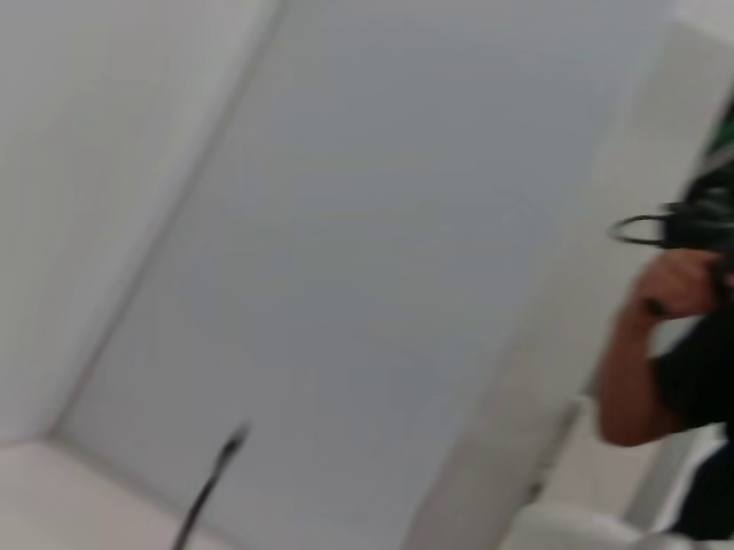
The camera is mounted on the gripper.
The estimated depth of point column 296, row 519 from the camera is 0.71 m.
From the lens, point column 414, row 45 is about 0.73 m away.
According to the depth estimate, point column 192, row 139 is 0.70 m from the camera.
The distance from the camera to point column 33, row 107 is 0.46 m.
